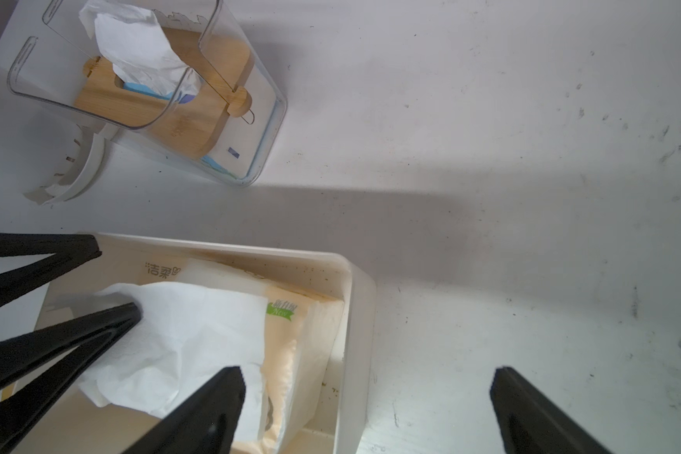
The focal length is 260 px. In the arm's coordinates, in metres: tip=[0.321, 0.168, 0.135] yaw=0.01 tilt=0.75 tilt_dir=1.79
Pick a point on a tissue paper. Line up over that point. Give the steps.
Tissue paper: at (124, 28)
Where the gripper would land: (394, 339)
Offset right in the image ≈ -0.180 m
Offset up in the image ≈ 0.202 m
Image right, in the arm's axes = (cos(yaw), sin(yaw)) = (cos(0.01), sin(0.01)) = (1.000, 0.010)
Image up, in the arm's axes = (-sin(yaw), cos(yaw)) = (-0.010, 1.000)
Move = offset right × image right + offset up × image up = -0.180 × (1.000, 0.010) + 0.202 × (-0.010, 1.000) = (-0.182, 0.200) m
New position = tip + move = (0.321, 0.168) + (-0.182, 0.200) = (0.139, 0.368) m
Length of the move = √((-0.182)² + 0.200²) = 0.270 m
Lined up before moving (within 0.02 m)? 0.270 ≥ 0.02, so no
